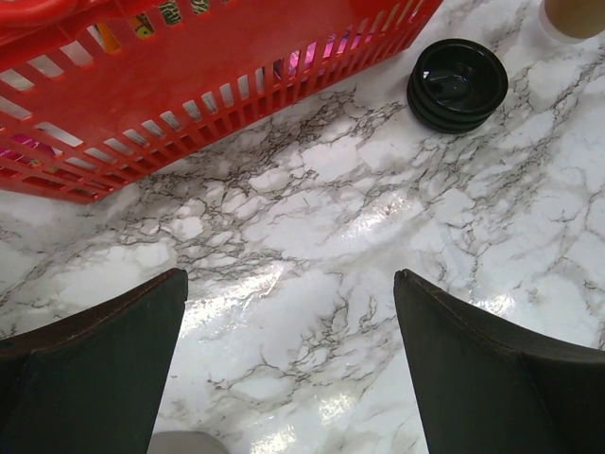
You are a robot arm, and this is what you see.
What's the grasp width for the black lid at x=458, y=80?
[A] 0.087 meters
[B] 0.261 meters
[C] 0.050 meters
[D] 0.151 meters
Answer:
[A]
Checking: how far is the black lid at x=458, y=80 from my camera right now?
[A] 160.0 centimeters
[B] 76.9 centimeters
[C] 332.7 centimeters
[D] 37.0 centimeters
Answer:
[D]
